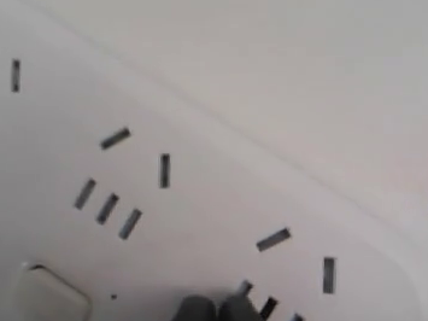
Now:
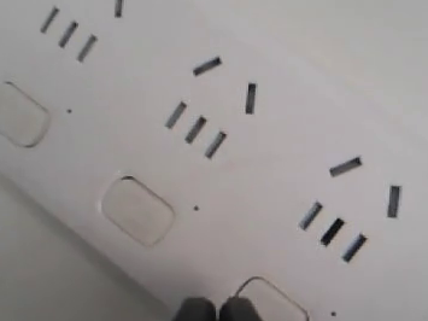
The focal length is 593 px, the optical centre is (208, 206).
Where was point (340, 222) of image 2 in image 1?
[273, 302]
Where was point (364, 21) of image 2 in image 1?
[285, 76]
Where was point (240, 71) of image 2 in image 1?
[151, 142]
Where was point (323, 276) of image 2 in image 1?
out of view
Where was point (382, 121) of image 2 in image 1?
[308, 187]
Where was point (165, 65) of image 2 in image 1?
[70, 140]
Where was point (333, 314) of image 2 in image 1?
out of view
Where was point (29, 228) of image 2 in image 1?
out of view
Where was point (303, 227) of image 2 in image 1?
hidden
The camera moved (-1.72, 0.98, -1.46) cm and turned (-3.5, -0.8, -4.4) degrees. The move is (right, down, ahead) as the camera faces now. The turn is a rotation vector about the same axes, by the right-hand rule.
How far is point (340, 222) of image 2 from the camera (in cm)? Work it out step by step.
In image 1: (273, 302)
Lens distortion: small
Without the rotation = (273, 302) rotated by (3.5, 0.8, 4.4) degrees = (275, 270)
Parallax in x = 275 - 340 = -65 px
Pixels from centre = 275 - 208 = 67 px
Depth = (focal length * move right - pixels from centre * move ahead) / parallax = (593 * (-1.72) - 67 * (-1.46)) / (-65) = (-1019.96 - (-97.82)) / (-65) = -922.14 / (-65) = 14.2 cm
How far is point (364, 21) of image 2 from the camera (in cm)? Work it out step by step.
In image 1: (285, 76)
Lens distortion: small
Without the rotation = (285, 76) rotated by (3.5, 0.8, 4.4) degrees = (306, 44)
Parallax in x = 306 - 364 = -58 px
Pixels from centre = 306 - 208 = 98 px
Depth = (focal length * move right - pixels from centre * move ahead) / parallax = (593 * (-1.72) - 98 * (-1.46)) / (-58) = (-1019.96 - (-143.08)) / (-58) = -876.88 / (-58) = 15.1 cm
